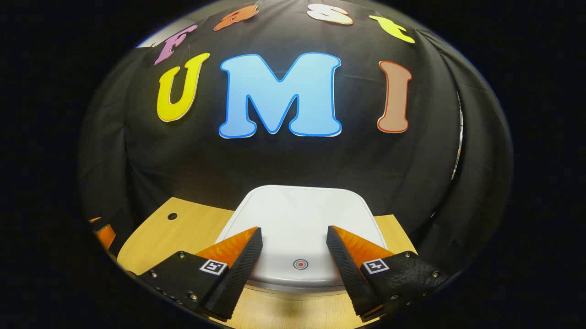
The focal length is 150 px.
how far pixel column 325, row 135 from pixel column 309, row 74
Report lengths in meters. 0.202m
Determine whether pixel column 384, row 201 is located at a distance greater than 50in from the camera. No
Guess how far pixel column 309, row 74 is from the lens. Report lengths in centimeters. 31.4cm
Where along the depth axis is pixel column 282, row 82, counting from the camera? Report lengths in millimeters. 325mm
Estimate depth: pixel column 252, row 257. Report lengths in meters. 0.103m
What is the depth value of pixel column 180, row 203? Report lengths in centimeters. 54.4cm
